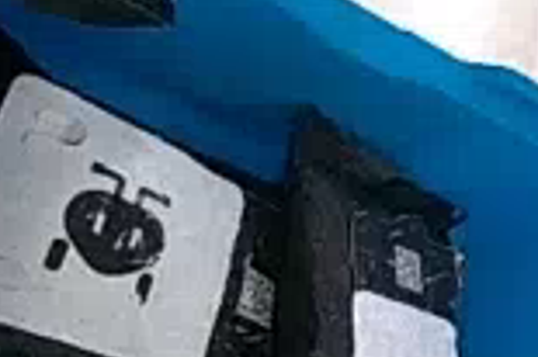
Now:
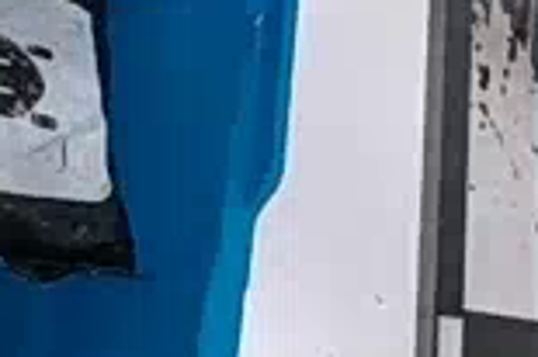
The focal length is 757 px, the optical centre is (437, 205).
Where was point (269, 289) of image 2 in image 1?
out of view
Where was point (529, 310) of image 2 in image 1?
out of view
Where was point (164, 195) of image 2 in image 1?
out of view
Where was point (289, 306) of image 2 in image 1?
out of view
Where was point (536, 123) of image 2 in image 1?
out of view
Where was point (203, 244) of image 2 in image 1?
out of view
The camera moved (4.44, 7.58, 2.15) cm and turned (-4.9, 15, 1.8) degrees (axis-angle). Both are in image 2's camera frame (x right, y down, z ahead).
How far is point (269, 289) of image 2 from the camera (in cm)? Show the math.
Match in image 1: out of view, so can't triangulate
Estimated depth ≈ 31.8 cm
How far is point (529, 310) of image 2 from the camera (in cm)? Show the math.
Match in image 1: out of view, so can't triangulate
Estimated depth ≈ 213.0 cm
